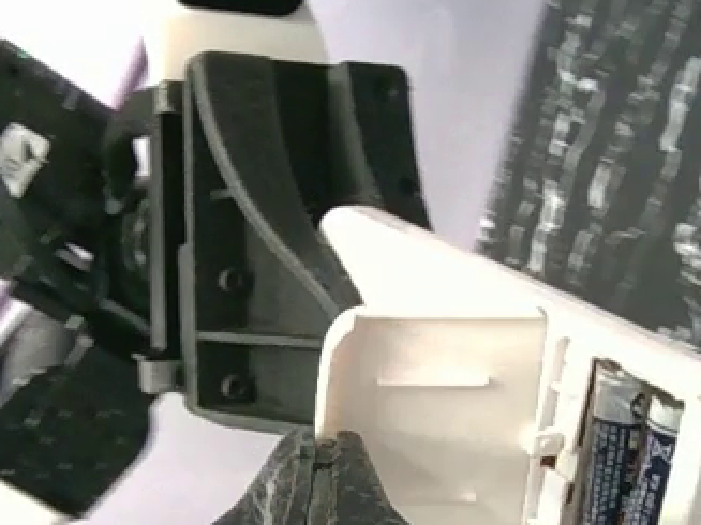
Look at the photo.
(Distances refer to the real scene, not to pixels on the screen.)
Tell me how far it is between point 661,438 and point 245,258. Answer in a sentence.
The straight-line distance between point 661,438 and point 245,258 is 14.0 centimeters.
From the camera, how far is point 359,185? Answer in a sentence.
The distance from the camera to point 359,185 is 26.6 centimeters.
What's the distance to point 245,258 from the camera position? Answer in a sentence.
The camera sees point 245,258 at a depth of 25.5 centimeters.
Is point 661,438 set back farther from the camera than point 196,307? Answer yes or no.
no
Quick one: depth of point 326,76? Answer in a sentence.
Measured from the camera, point 326,76 is 27.8 centimeters away.
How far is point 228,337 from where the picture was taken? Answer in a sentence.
From the viewpoint of this photo, point 228,337 is 24.7 centimeters away.
